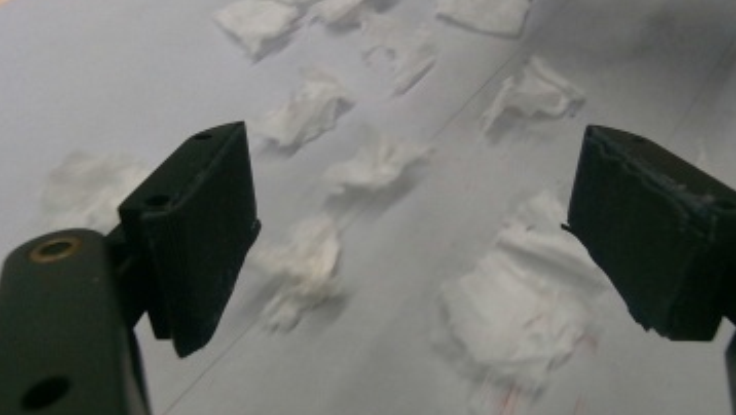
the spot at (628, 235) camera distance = 87 millimeters
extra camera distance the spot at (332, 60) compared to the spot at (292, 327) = 74 millimeters
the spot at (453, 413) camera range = 160 millimeters
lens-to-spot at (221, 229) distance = 91 millimeters
